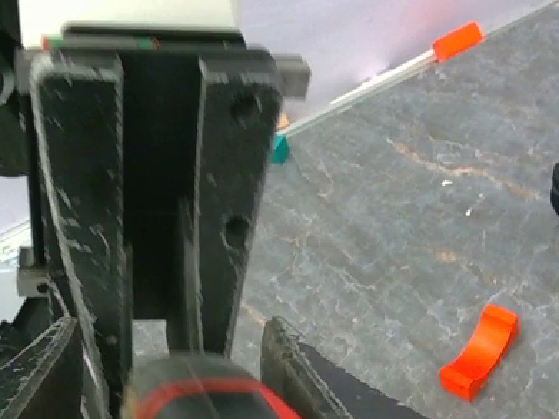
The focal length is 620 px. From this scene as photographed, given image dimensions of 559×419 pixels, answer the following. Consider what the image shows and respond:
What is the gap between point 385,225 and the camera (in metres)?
0.654

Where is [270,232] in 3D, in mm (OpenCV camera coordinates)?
(-12, 26, 689)

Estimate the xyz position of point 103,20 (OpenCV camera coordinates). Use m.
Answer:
(-0.046, -0.049, 0.160)

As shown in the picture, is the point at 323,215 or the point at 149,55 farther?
the point at 323,215

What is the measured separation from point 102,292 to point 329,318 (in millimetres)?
456

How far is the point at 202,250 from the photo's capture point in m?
0.161

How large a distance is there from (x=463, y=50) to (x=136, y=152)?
0.726 m

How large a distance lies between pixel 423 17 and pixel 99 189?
2.569 feet

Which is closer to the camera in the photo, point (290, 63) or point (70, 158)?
point (70, 158)

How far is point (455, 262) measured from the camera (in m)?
0.600

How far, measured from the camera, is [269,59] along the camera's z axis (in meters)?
0.165

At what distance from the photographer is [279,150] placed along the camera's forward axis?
75.8cm

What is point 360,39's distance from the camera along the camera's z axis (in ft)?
2.776

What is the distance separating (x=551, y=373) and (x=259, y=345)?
243 mm

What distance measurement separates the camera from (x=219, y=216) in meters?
0.163

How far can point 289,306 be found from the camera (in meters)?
0.613

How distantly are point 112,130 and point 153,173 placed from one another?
0.061 ft

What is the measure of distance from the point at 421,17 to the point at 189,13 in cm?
74.8

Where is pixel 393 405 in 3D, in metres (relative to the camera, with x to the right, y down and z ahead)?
(0.017, 0.029, 0.094)

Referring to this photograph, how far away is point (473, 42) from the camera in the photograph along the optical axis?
81.9cm

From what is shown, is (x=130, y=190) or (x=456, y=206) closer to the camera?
(x=130, y=190)

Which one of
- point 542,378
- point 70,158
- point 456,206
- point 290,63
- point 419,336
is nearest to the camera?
point 70,158

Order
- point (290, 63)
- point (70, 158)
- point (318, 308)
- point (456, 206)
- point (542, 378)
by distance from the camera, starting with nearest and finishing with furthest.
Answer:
point (70, 158)
point (290, 63)
point (542, 378)
point (318, 308)
point (456, 206)
